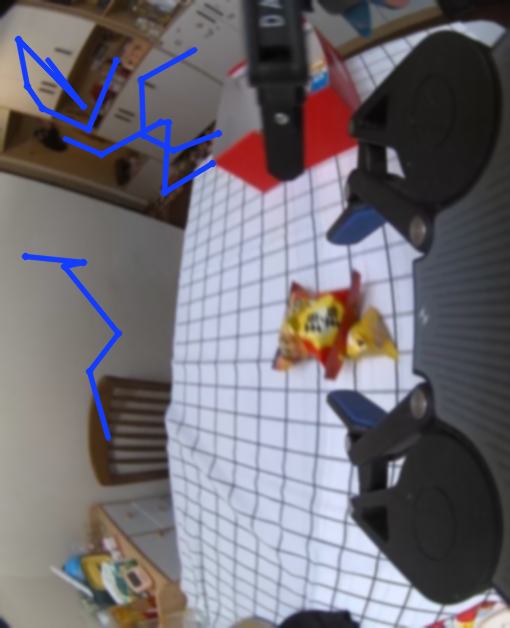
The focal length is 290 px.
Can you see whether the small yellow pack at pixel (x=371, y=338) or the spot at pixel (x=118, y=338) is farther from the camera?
spot at pixel (x=118, y=338)
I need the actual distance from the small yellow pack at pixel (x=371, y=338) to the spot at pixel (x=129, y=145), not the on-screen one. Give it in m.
2.63
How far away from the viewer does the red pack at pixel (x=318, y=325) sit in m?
0.27
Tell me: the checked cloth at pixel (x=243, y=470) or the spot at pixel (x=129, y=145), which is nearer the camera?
checked cloth at pixel (x=243, y=470)
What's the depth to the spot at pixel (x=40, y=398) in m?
0.80
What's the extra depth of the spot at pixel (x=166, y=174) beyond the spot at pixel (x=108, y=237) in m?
1.38
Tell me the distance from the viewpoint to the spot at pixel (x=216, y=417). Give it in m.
0.44
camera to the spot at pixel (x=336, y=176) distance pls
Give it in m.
0.35
